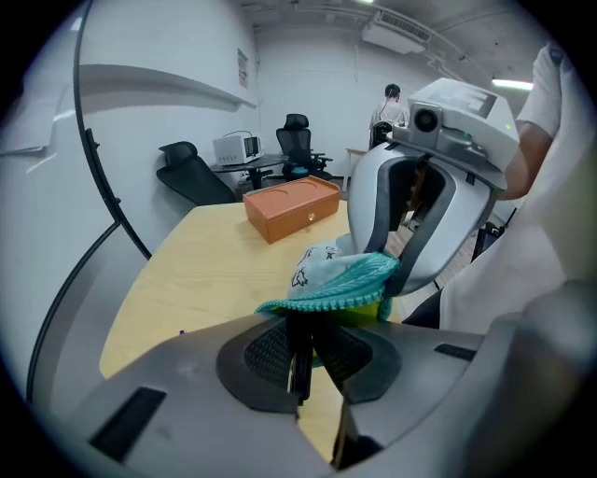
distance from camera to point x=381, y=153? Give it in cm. 10.7 cm.
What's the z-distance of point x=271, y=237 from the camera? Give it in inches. 12.8 in.
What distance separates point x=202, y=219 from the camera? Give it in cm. 42.2 cm.
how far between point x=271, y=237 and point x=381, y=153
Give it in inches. 10.6 in.
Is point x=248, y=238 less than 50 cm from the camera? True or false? True.
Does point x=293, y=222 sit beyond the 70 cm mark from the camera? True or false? False.
